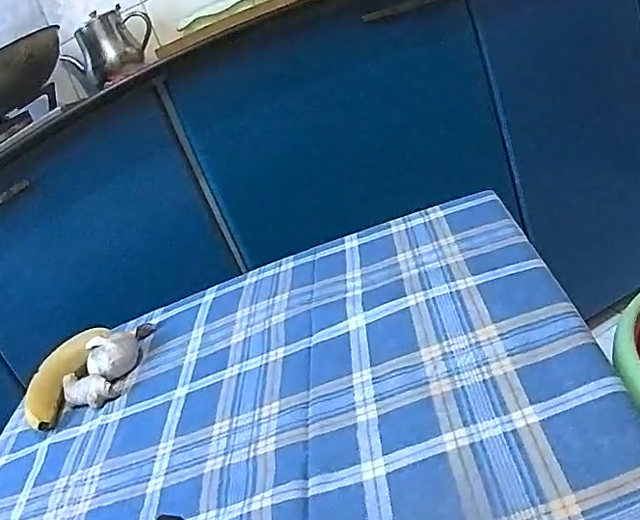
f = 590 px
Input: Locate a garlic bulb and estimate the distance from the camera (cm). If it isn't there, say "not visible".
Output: [111, 354], 53 centimetres
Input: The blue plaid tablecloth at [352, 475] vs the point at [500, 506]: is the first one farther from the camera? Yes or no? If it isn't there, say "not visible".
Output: Yes.
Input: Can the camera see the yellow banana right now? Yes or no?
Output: Yes.
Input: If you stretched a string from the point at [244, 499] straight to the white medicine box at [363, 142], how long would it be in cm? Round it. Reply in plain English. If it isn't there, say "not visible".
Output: not visible
